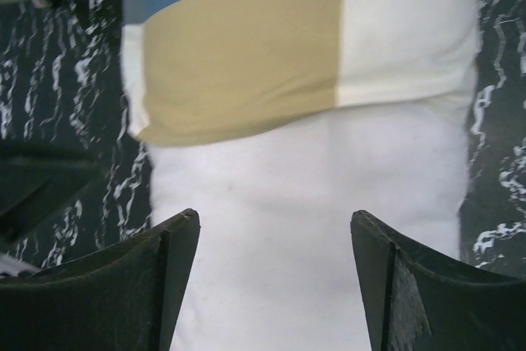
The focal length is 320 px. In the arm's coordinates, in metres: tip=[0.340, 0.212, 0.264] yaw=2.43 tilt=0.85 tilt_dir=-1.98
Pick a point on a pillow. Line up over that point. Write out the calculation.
Pillow: at (308, 219)
Going straight down, the gripper lands at: (314, 195)
Offset right in the image ~ -0.005 m
Offset up in the image ~ -0.019 m
Image right, in the arm's axes = (cos(yaw), sin(yaw)) = (cos(2.43), sin(2.43)) = (-0.757, 0.653)
Image up, in the arm's axes = (-sin(yaw), cos(yaw)) = (-0.653, -0.757)
Move = offset right * image right + offset up * image up = -0.005 * (-0.757, 0.653) + (-0.019) * (-0.653, -0.757) = (0.016, 0.011) m
New position = tip + move = (0.340, 0.212) + (0.016, 0.011) = (0.356, 0.223) m
Distance to move = sqrt(0.016**2 + 0.011**2) = 0.019 m
Lined up before the move (within 0.02 m)? 0.019 < 0.02, so yes
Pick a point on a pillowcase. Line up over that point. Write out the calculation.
Pillowcase: at (272, 66)
Going straight down, the gripper lands at: (314, 195)
Offset right in the image ~ -0.021 m
Offset up in the image ~ 0.085 m
Image right, in the arm's axes = (cos(yaw), sin(yaw)) = (cos(2.43), sin(2.43)) = (-0.757, 0.653)
Image up, in the arm's axes = (-sin(yaw), cos(yaw)) = (-0.653, -0.757)
Move = offset right * image right + offset up * image up = -0.021 * (-0.757, 0.653) + 0.085 * (-0.653, -0.757) = (-0.040, -0.078) m
New position = tip + move = (0.340, 0.212) + (-0.040, -0.078) = (0.300, 0.134) m
Distance to move = sqrt((-0.040)**2 + (-0.078)**2) = 0.088 m
Lined up before the move (within 0.02 m)? 0.088 >= 0.02, so no
